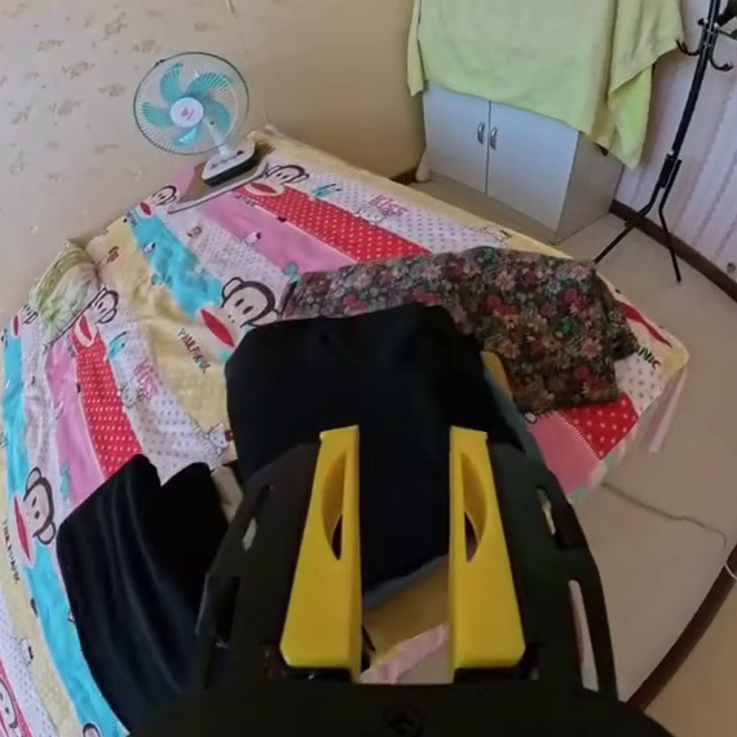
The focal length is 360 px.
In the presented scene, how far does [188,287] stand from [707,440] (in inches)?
66.45

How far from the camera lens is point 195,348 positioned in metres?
0.703

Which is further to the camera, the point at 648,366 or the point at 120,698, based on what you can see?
the point at 648,366

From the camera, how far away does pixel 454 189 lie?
1.952 meters

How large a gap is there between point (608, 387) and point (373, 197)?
709mm

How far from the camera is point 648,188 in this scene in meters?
1.468

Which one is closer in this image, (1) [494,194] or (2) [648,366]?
(2) [648,366]

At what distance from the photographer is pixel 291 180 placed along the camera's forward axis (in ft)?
3.399

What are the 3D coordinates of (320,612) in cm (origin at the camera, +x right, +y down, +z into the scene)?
(-1.0, 4.6, 5.9)

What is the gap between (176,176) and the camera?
1.281 m

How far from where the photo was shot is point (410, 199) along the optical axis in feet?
2.759

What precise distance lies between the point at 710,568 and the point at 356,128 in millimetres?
2307

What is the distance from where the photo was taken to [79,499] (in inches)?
21.71

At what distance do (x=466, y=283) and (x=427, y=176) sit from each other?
179.7cm

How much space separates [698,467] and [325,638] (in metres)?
1.413

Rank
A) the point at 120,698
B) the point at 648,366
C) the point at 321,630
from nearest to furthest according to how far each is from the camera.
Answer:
the point at 321,630 < the point at 120,698 < the point at 648,366

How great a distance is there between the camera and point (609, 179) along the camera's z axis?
149.7 cm

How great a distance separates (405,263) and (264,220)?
0.480 meters

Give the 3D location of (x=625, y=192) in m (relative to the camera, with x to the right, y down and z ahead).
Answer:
(1.358, -1.048, 1.603)

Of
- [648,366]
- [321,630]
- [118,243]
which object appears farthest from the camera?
[118,243]

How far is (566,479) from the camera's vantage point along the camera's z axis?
1.238ft

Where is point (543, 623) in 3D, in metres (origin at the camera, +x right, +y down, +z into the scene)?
(0.033, 0.047, 0.052)

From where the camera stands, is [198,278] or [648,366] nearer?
[648,366]
